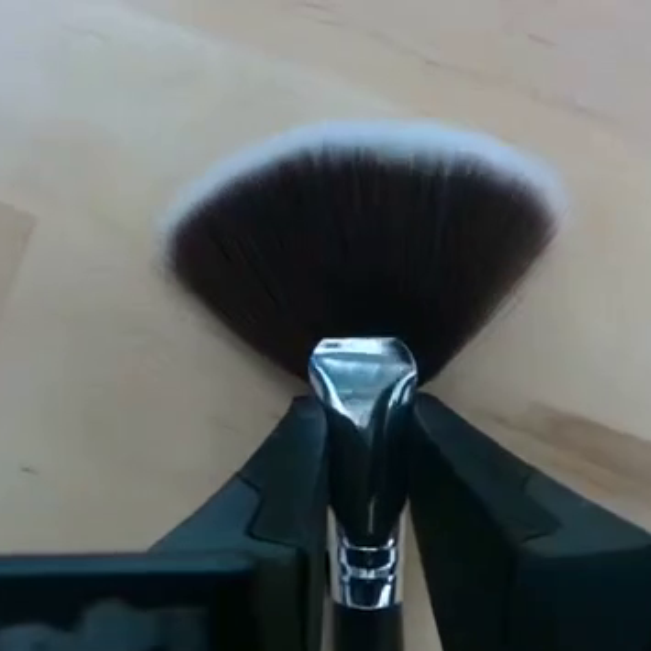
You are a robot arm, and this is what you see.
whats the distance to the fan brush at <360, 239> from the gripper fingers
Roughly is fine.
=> 3 cm
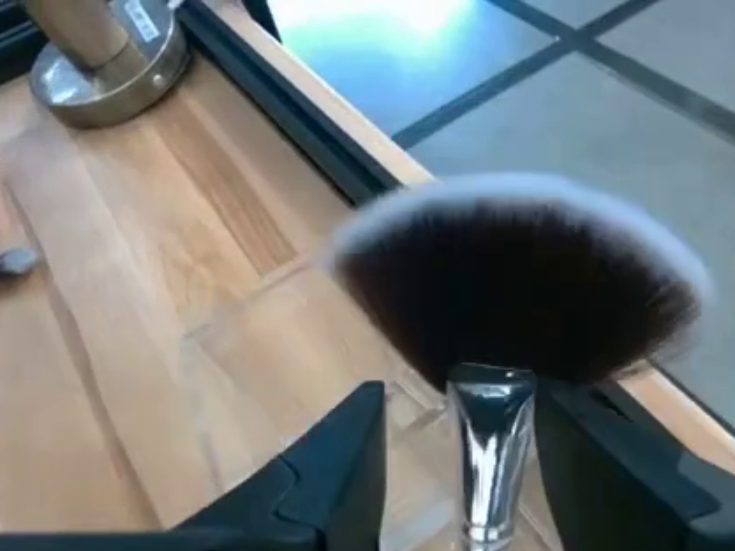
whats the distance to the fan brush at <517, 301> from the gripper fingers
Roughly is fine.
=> 2 cm
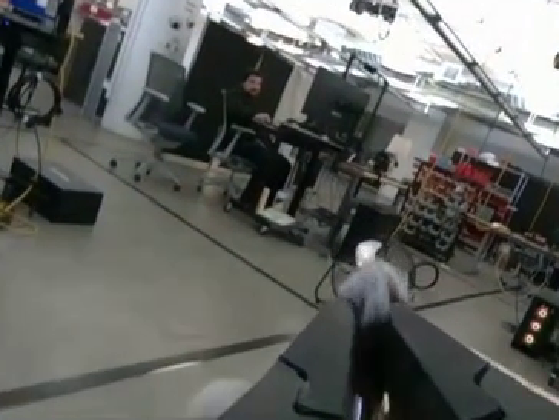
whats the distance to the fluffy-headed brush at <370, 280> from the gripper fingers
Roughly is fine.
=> 1 cm
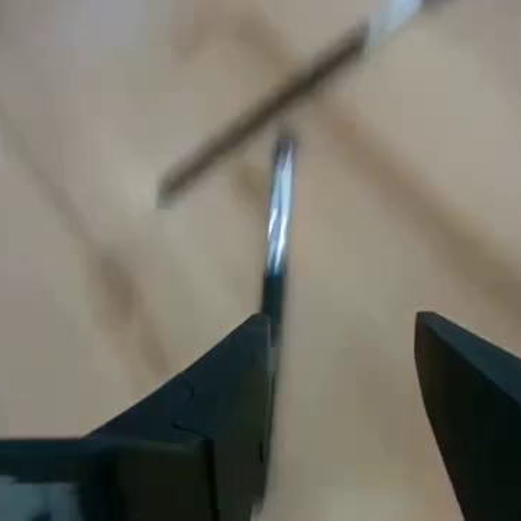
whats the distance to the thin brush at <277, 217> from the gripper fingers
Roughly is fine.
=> 8 cm
